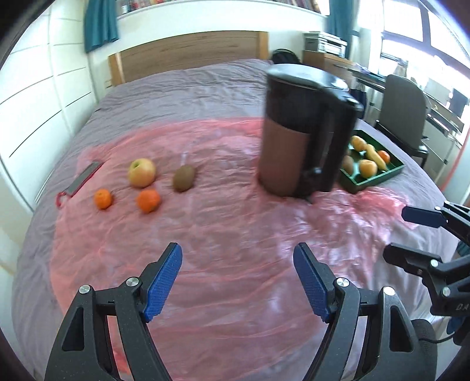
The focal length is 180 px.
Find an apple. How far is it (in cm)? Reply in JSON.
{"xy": [142, 172], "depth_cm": 35.6}
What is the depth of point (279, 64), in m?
0.228
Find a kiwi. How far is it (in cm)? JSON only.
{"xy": [184, 178], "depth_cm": 35.8}
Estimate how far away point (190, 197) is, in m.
0.336
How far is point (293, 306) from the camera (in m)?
0.193
